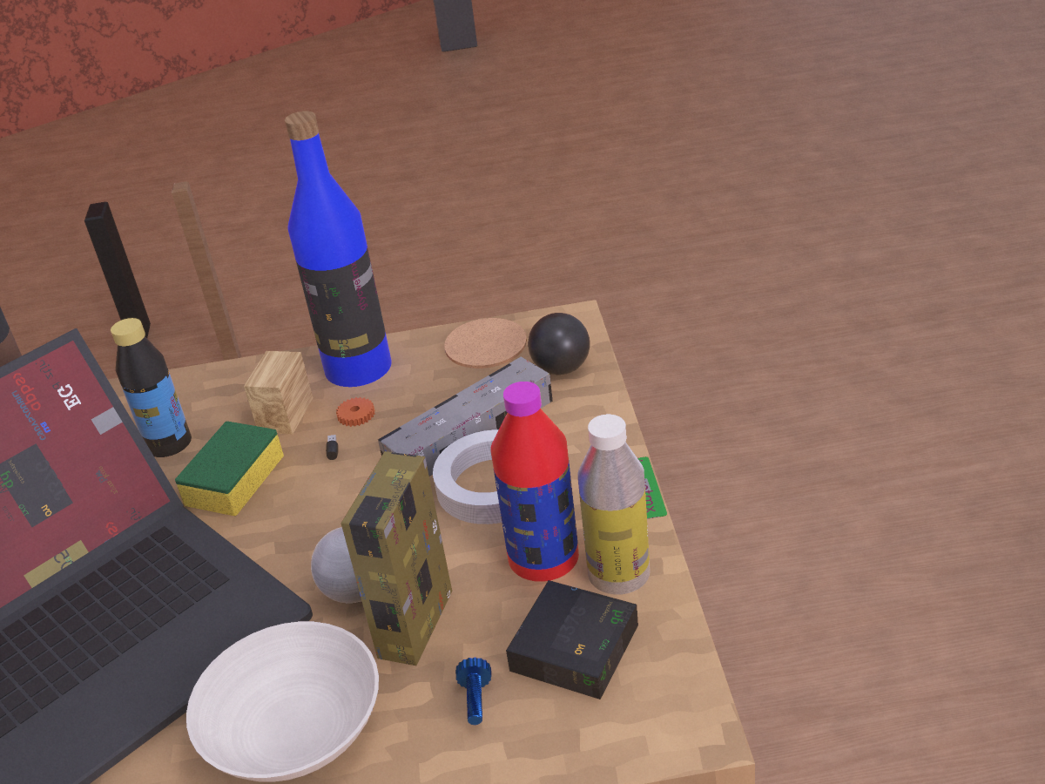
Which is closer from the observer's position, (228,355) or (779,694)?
(779,694)

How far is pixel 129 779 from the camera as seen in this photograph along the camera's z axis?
3.076ft

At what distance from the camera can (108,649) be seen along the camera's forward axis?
1.032m

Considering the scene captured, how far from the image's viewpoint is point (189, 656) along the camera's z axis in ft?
3.336

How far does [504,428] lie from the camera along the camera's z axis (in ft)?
3.238

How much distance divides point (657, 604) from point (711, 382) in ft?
4.804

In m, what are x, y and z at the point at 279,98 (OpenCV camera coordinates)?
(-0.783, -0.946, 3.885)

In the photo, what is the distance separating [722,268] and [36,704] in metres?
2.066

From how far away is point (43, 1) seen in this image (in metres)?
3.758

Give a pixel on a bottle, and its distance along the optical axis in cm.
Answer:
(334,266), 123.1 cm

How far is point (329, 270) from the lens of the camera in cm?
123.3

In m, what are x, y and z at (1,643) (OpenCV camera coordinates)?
(-0.455, 0.219, 1.051)

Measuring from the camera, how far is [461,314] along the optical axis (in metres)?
2.753

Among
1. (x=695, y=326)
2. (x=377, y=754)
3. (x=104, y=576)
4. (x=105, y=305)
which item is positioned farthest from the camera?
(x=105, y=305)

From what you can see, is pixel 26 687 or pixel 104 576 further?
pixel 104 576

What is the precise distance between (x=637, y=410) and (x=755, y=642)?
2.069 ft

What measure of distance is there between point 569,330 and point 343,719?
48.4 centimetres

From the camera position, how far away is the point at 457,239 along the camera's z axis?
3028mm

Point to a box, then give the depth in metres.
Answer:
(573, 638), 0.967 metres
